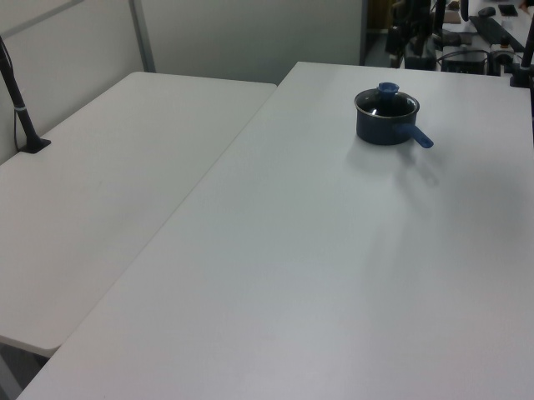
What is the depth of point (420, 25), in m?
1.196
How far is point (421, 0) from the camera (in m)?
1.134
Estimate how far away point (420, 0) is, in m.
1.134
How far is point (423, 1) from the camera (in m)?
1.133
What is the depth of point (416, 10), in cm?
114.4
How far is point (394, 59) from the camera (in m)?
1.220
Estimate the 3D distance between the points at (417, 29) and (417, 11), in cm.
6.9
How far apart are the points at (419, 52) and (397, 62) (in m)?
0.093
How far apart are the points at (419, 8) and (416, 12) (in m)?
0.010
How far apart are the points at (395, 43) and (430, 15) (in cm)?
13.2
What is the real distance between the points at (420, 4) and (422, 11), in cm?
1.8
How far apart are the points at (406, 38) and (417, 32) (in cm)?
4.7
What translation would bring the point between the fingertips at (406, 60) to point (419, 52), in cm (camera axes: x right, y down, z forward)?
3.5, -2.3, 1.5
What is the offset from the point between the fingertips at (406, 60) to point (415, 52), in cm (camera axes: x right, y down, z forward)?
2.9, -2.7, 2.1
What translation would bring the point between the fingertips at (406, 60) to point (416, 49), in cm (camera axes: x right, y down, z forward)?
2.9, -3.2, 1.6
